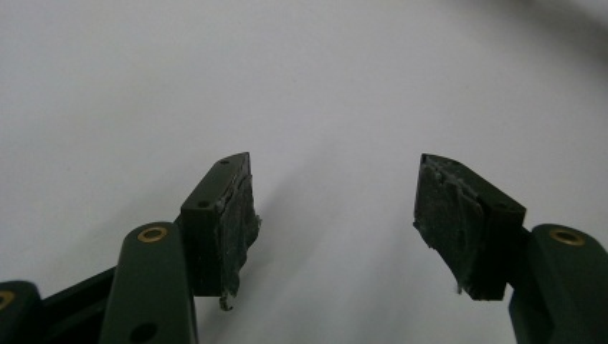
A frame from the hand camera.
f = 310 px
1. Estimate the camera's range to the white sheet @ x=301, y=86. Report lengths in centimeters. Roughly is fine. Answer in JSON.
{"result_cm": 17}
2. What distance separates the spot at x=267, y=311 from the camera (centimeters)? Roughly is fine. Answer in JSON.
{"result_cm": 12}
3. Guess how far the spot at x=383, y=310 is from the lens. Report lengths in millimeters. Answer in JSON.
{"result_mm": 125}
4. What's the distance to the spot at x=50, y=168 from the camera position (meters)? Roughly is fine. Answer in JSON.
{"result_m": 0.12}
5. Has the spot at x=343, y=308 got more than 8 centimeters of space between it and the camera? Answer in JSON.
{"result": true}
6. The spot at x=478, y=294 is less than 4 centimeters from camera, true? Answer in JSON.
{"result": false}
